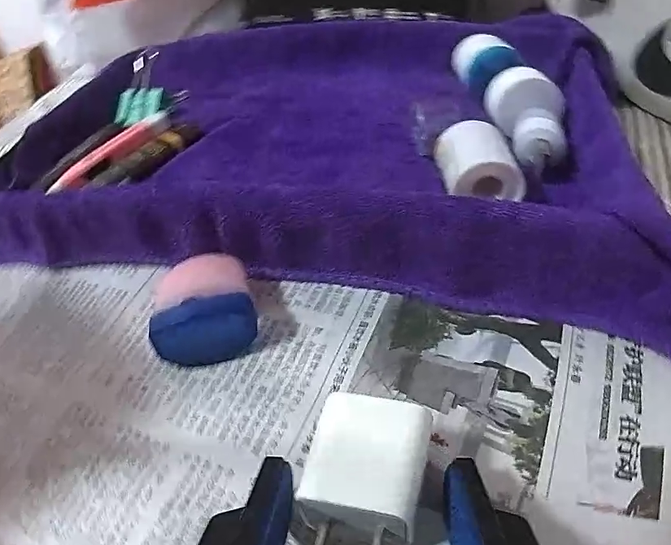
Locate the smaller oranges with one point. I can't find the smaller oranges in this picture.
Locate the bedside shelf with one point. I can't see the bedside shelf here.
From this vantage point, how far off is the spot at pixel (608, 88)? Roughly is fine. 26 cm or so.
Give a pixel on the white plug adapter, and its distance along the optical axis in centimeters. (367, 470), 10 cm
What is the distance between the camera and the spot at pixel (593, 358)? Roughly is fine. Around 14 cm.
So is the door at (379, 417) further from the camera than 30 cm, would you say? This image doesn't seem to have a door in it.
